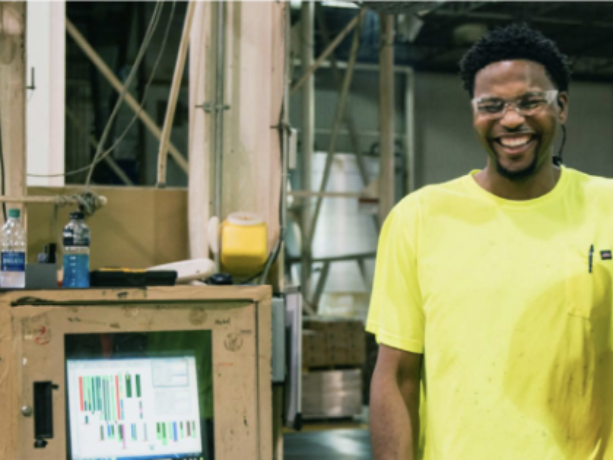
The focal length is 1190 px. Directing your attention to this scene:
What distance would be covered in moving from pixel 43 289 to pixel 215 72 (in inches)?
54.4

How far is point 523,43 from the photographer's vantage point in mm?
2142

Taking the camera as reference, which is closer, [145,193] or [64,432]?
[64,432]

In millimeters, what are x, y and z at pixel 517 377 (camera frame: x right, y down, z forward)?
(379, 266, 2105)

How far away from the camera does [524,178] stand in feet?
7.13

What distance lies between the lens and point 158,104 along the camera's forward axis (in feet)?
39.1

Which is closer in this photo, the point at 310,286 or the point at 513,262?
the point at 513,262

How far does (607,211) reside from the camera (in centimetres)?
218

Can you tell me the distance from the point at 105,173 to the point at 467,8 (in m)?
4.07

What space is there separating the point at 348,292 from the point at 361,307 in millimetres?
314

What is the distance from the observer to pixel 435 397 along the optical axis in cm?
218

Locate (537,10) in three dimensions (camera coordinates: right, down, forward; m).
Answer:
(2.91, -2.76, 14.70)

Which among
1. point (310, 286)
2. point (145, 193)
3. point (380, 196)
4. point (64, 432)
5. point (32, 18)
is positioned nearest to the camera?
point (64, 432)

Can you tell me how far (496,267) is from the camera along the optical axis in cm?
215

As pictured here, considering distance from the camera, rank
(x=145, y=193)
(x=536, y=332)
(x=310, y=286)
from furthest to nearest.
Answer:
1. (x=310, y=286)
2. (x=145, y=193)
3. (x=536, y=332)

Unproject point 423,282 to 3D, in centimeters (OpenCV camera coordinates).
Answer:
(22, 10, 221)

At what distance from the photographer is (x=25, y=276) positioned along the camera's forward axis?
12.0 ft

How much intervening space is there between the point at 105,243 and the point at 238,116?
2.28 feet

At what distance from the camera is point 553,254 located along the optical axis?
2131 mm

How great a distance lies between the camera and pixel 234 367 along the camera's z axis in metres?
3.77

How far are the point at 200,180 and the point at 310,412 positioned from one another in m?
4.81

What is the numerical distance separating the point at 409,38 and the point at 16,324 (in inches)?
338

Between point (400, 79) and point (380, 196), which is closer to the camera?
point (380, 196)
